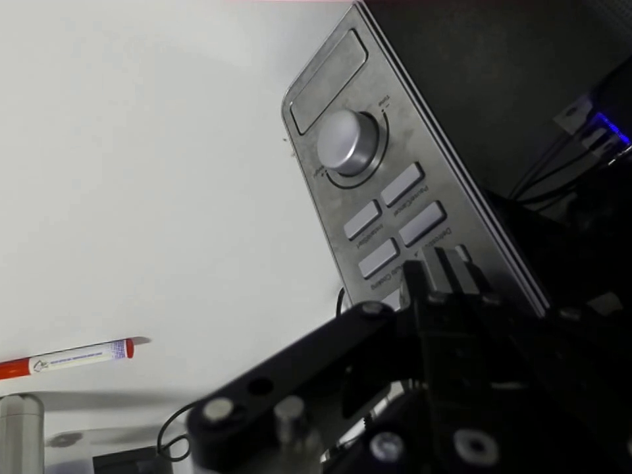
**Question:** Quick one: depth of the surface at (70, 128) (inches)?
**Answer:** 10.9 in

**Question:** I'd like the distance from the camera to the surface at (240, 341). I need it in inches.
**Answer:** 24.8 in

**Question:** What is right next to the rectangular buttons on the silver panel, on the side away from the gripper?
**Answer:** A round silver knob

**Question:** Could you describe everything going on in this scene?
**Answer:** A silver control panel with a round knob and several rectangular buttons sits at an angle beside a plain white surface. Black gripper parts with visible screws reach in from the bottom right, close to the panel's lower buttons. A red and white marker lies at the left, with a silver cylindrical object and some dark cable near the bottom left.

**Question:** depth check: the buttons @ (422, 223) vs the surface at (536, 112), which is farther
**Answer:** The surface at (536, 112)

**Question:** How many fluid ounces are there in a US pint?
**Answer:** There are 16 US fluid ounces in a US pint.

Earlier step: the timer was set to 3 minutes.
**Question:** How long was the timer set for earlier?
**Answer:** 3 minutes

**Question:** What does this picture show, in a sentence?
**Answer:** A black robotic gripper is close to the buttons of a silver appliance control panel, with a marker lying on the white surface nearby.

**Question:** Estimate, in the real 3D scene, the distance from the buttons @ (422, 223) to the surface at (167, 289). I need it in inches.
**Answer:** 13.5 in

